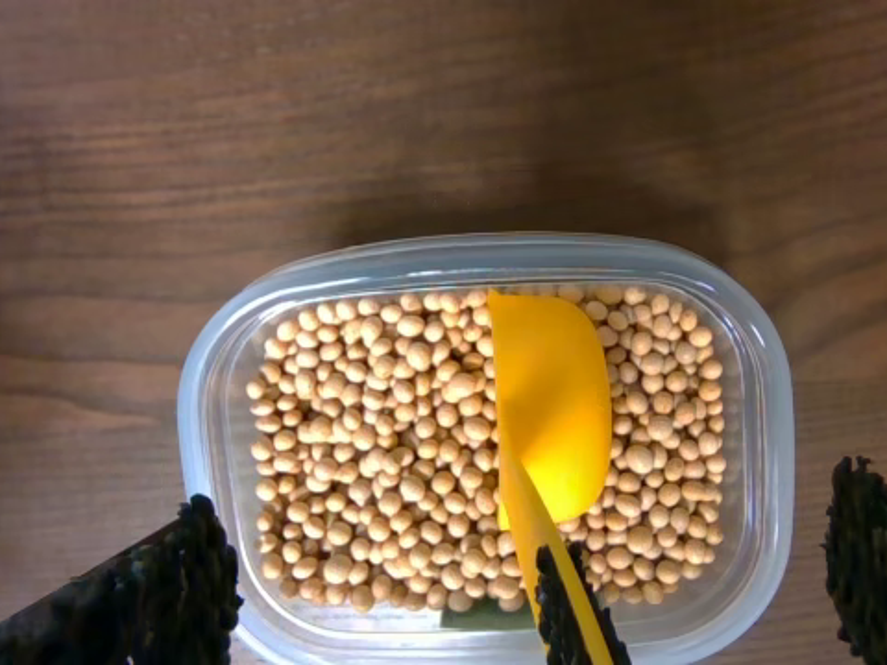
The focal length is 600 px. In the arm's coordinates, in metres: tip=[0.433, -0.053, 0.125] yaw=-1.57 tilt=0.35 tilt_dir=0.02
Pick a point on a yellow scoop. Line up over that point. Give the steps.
Yellow scoop: at (549, 359)
Spot straight below the gripper: (512, 462)
Offset right in the image ≈ 0.009 m
Offset up in the image ≈ 0.023 m
Image right, in the arm's axes = (cos(yaw), sin(yaw)) = (cos(-1.57), sin(-1.57)) = (0.001, -1.000)
Image up, in the arm's axes = (-sin(yaw), cos(yaw)) = (1.000, 0.001)
Move = offset right × image right + offset up × image up = 0.009 × (0.001, -1.000) + 0.023 × (1.000, 0.001) = (0.023, -0.009) m
Goal = tip + move = (0.433, -0.053) + (0.023, -0.009) = (0.456, -0.062) m
Length of the move = √(0.023² + (-0.009)²) = 0.025 m
Lined up already (within 0.02 m)? 0.025 ≥ 0.02, so no
